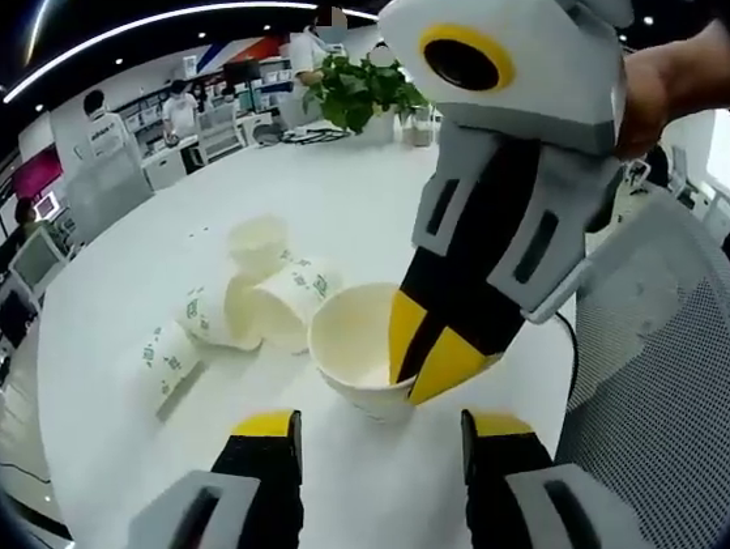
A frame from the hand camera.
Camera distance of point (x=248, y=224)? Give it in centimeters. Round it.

28 centimeters

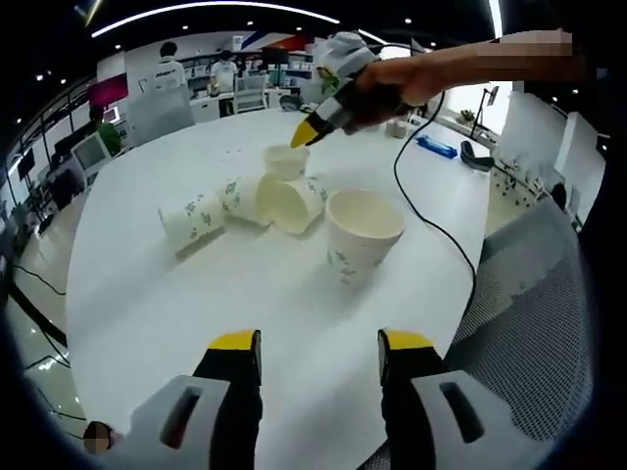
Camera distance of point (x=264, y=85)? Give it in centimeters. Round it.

242 centimeters

